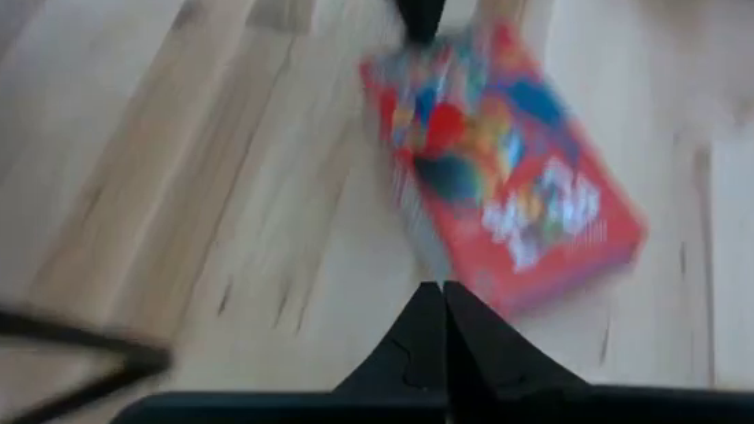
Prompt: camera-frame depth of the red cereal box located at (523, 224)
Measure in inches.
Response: About 6.6 inches

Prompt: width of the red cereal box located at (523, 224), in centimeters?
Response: About 8.3 centimeters

